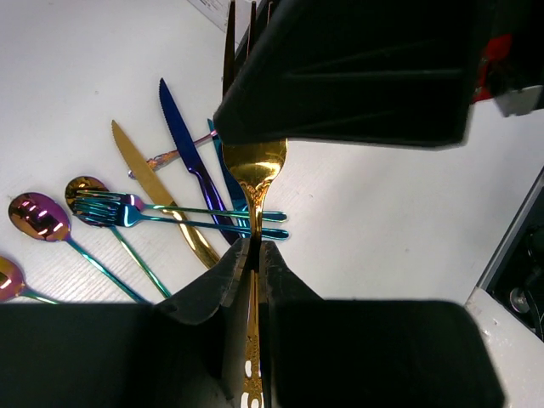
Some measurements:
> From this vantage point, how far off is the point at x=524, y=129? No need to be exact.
48 centimeters
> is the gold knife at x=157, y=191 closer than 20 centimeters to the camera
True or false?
false
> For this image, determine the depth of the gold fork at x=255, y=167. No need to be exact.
14 centimeters
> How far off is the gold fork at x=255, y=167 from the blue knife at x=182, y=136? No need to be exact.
25 centimeters
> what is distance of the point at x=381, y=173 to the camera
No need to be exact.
41 centimeters
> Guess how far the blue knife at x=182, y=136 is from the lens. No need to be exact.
37 centimeters
